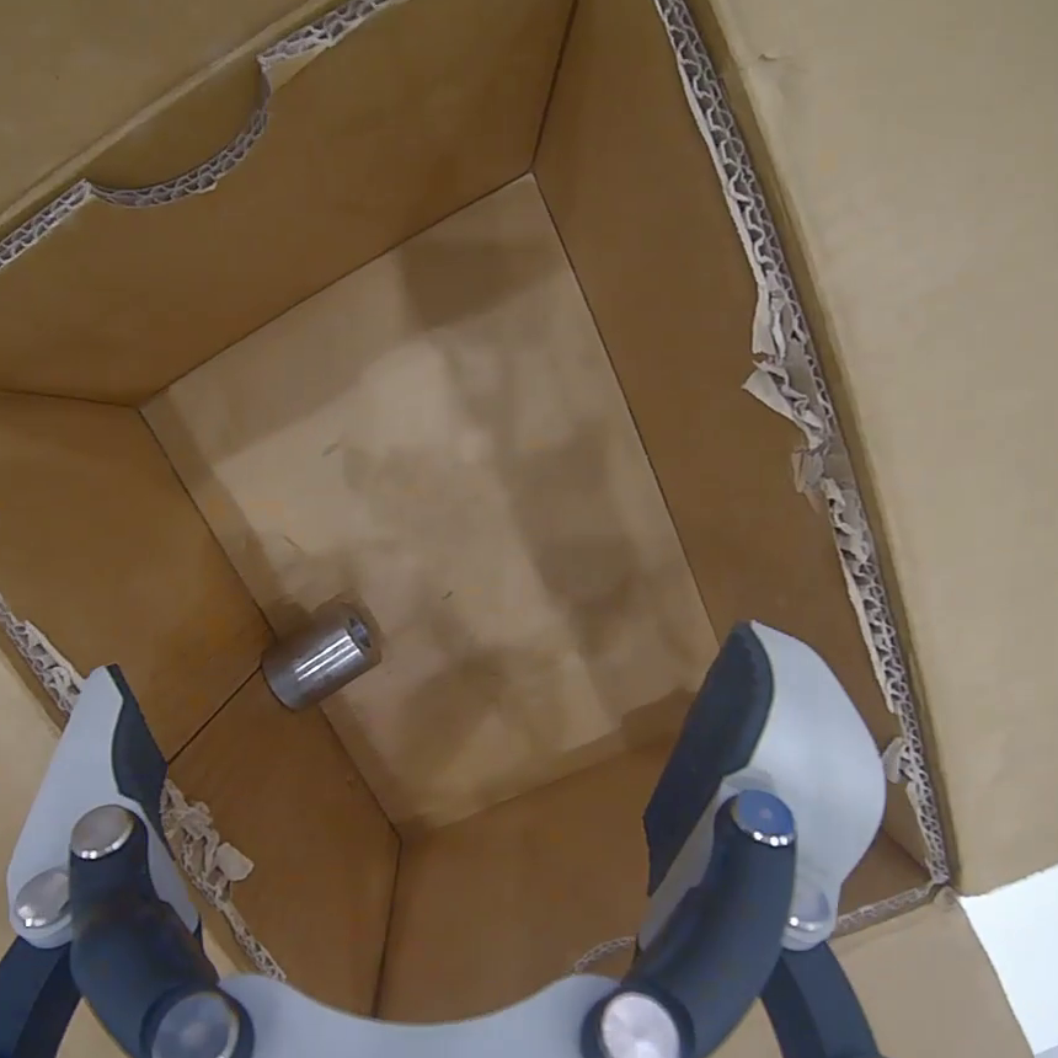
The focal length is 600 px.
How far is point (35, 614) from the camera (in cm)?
18.7
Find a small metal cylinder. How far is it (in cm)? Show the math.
Pixel: (322, 667)
Edges: (271, 688), (374, 619)
Apparent span = sqrt((374 - 271)^2 + (688 - 619)^2) = 124 px
Real span ≈ 6.4 cm
Distance = focal length * real span / apparent span = 600 * 6.4 / 124 = 31.0 cm
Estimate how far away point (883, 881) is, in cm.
19.5
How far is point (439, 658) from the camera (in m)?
0.333
